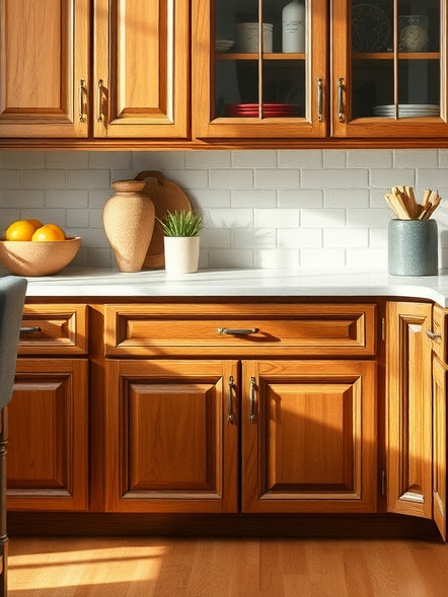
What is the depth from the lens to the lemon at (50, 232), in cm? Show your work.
Edge pixels: (32, 236), (65, 235)
Real span across the view ≈ 12.5 cm
Span in pixels = √((65 − 32)² + (236 − 235)²) = 33 px
Focal length ≈ 990 px
Depth = focal length × real span / span in pixels = 990 × 12.5 / 33 = 375.0 cm
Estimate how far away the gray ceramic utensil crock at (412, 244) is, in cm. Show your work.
Edge pixels: (412, 220), (412, 276)
Real span across the view ≈ 20.9 cm
Span in pixels = 276 − 220 = 56 px
Depth = focal length × real span / span in pixels = 990 × 20.9 / 56 = 369.5 cm
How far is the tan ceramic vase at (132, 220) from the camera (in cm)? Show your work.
Edge pixels: (128, 180), (128, 272)
Real span across the view ≈ 35.0 cm
Span in pixels = 272 − 180 = 92 px
Depth = focal length × real span / span in pixels = 990 × 35.0 / 92 = 376.6 cm
